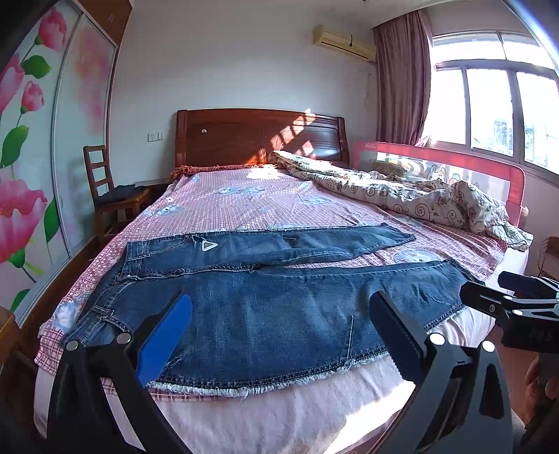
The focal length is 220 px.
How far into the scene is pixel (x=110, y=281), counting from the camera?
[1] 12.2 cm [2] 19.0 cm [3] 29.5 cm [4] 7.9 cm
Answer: [3] 29.5 cm
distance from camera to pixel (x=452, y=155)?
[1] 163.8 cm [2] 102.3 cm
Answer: [2] 102.3 cm
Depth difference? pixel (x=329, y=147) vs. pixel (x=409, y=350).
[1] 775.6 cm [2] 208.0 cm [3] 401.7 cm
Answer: [2] 208.0 cm
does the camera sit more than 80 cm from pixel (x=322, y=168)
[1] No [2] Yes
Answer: [2] Yes
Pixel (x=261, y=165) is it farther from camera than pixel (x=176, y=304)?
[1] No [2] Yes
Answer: [2] Yes
